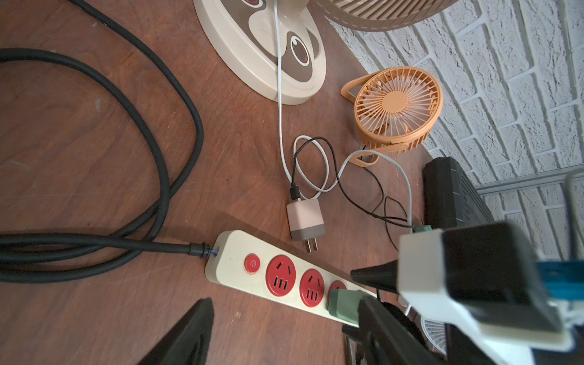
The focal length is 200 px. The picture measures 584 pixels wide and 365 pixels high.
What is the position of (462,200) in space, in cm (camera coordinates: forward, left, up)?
(48.6, -41.7, -2.9)

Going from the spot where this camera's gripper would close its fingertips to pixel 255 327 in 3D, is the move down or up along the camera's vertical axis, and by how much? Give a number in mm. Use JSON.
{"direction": "down", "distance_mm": 81}

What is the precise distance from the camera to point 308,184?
0.289 m

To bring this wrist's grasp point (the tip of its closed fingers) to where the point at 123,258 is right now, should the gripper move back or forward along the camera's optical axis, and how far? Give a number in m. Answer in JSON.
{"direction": "forward", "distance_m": 0.052}

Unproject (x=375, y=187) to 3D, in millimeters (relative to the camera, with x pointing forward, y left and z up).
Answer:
(400, -171, -1)

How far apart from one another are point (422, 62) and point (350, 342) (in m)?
0.578

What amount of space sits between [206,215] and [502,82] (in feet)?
2.294

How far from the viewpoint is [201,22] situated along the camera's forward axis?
23.1 centimetres

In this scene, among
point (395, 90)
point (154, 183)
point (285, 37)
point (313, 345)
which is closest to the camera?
point (154, 183)

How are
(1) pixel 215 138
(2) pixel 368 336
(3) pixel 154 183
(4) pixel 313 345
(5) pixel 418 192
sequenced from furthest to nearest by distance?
(5) pixel 418 192 > (4) pixel 313 345 > (1) pixel 215 138 > (3) pixel 154 183 > (2) pixel 368 336

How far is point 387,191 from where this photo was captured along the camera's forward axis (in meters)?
0.427

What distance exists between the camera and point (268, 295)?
19.1 centimetres

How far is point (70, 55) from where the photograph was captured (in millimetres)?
156

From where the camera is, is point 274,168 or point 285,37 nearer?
point 274,168

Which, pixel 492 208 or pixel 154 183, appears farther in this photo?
pixel 492 208

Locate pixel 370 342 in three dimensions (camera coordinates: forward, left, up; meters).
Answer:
(0.085, -0.034, -0.060)

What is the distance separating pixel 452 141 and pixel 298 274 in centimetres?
68.1

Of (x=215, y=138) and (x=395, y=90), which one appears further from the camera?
(x=395, y=90)

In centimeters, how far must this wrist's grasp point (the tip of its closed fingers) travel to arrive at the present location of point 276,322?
15.1

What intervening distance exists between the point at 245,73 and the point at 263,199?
14.5 centimetres

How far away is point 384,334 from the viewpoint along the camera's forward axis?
7.2 centimetres

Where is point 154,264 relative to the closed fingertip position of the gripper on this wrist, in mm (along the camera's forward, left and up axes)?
(68, 107, -7)

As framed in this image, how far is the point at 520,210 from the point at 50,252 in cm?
107.7

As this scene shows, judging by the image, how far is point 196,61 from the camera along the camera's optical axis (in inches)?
8.70

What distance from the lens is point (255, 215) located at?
0.228 metres

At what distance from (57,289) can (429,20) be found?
2.208ft

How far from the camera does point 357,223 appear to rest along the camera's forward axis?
1.124ft
